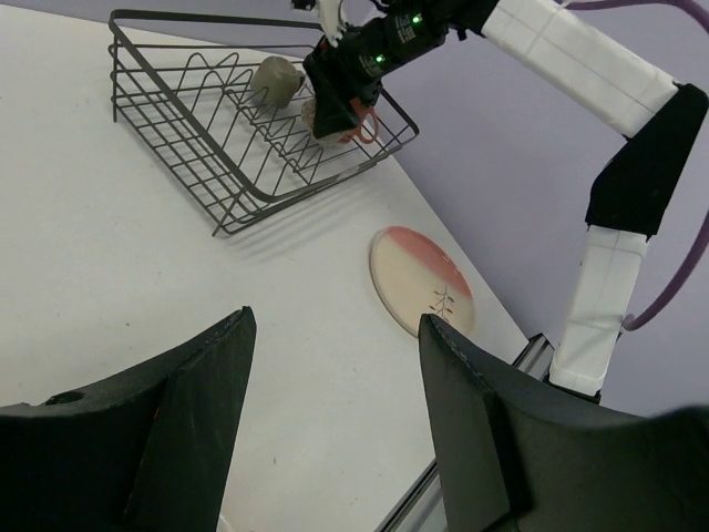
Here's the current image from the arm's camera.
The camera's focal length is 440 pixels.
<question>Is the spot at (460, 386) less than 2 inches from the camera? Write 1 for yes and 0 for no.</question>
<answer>0</answer>
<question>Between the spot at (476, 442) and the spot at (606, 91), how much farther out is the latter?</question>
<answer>It's 12.3 inches farther away.</answer>
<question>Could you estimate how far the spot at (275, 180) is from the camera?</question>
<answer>About 23.8 inches from the camera.</answer>
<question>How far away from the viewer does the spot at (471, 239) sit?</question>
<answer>It's roughly 33.6 inches from the lens.</answer>
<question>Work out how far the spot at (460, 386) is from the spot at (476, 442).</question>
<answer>Best guess: 0.6 inches.</answer>
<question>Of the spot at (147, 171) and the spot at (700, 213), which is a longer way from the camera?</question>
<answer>The spot at (700, 213) lies farther out.</answer>
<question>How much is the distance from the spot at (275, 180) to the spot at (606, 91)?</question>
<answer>Somewhere around 15.9 inches.</answer>
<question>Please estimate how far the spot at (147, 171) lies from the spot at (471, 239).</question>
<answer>About 23.4 inches.</answer>
